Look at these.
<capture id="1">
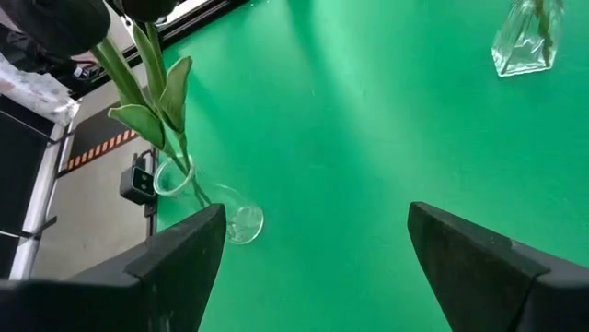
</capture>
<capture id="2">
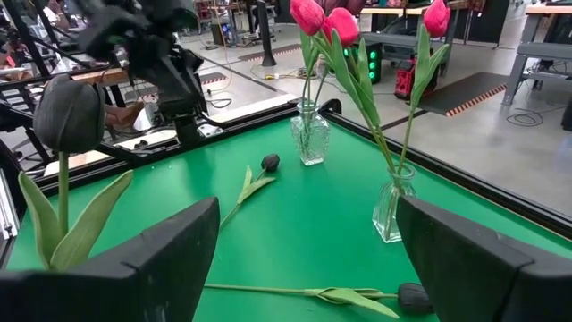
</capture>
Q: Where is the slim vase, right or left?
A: Right.
